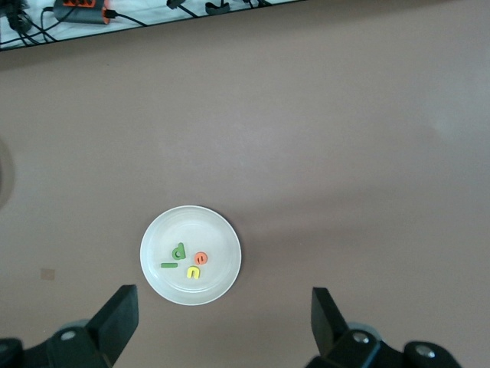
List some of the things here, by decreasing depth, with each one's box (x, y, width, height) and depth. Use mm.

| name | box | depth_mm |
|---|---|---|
| green letter | [172, 242, 14, 18] | 598 |
| white plate | [140, 205, 101, 100] | 598 |
| yellow letter | [187, 266, 13, 13] | 597 |
| orange letter | [194, 251, 13, 14] | 593 |

